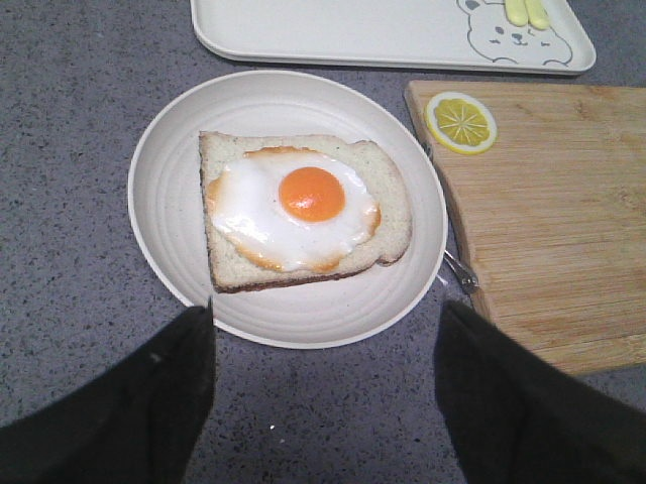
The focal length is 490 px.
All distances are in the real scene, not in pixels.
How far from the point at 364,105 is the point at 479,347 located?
11.34 inches

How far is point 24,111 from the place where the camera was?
0.32 metres

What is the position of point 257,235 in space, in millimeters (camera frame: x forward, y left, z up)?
(286, 38, -9)

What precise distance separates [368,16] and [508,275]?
0.866ft

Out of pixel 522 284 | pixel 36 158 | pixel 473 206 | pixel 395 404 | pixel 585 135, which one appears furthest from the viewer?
pixel 585 135

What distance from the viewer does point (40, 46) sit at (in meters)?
0.34

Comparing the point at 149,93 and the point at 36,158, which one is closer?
the point at 36,158

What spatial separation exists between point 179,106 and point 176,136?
1.9cm

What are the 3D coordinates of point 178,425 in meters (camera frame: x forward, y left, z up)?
(0.090, 0.026, -0.037)

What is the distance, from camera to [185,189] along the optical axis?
1.027ft

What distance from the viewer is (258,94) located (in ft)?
1.16

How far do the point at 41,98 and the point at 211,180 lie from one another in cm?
13.2

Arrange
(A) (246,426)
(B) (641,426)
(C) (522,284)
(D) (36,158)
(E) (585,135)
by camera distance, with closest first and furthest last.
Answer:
(B) (641,426)
(A) (246,426)
(D) (36,158)
(C) (522,284)
(E) (585,135)

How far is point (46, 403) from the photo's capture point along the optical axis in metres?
0.24

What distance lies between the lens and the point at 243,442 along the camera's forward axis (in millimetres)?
254

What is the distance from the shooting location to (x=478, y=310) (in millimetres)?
322

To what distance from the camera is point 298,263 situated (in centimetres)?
28.7

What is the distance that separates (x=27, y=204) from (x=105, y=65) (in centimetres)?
11.9

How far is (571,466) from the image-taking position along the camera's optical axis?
67 millimetres

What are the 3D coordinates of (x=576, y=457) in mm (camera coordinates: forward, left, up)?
(66, -33, -31)

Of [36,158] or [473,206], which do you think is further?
[473,206]

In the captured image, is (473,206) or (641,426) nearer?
(641,426)

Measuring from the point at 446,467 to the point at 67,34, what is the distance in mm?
375
